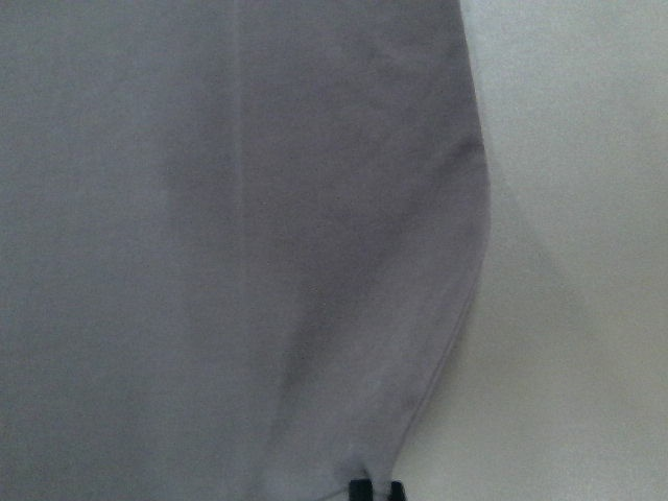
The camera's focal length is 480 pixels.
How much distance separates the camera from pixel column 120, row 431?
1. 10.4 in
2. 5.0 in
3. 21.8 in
1
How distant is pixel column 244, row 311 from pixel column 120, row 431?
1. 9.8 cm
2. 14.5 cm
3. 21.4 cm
1
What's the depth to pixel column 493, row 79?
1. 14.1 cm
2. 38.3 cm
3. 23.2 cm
3
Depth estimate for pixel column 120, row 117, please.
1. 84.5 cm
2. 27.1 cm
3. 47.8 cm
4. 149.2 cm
2
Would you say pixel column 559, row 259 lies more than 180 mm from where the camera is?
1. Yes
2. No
1
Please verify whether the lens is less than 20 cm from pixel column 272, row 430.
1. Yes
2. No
2
